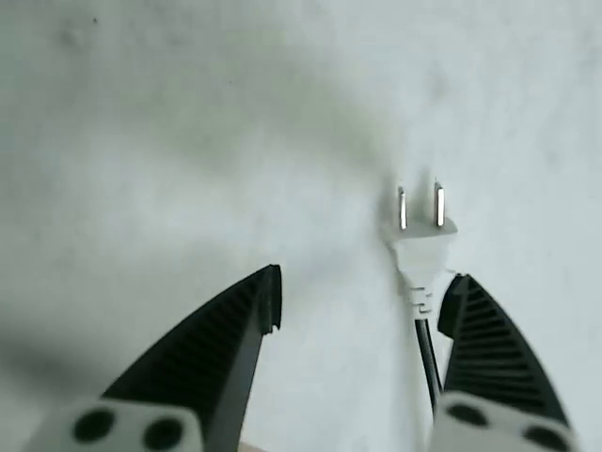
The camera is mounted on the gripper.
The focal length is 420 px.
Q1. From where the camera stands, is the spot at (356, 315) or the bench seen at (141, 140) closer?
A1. the bench seen at (141, 140)

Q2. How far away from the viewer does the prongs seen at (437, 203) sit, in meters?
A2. about 0.153 m

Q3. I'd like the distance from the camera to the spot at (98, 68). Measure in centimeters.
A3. about 13.8 cm

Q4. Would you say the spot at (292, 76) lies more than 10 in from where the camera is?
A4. nope

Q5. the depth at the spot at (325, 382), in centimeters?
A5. about 18.9 cm

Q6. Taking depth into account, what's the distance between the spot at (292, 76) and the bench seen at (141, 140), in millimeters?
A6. about 57 mm

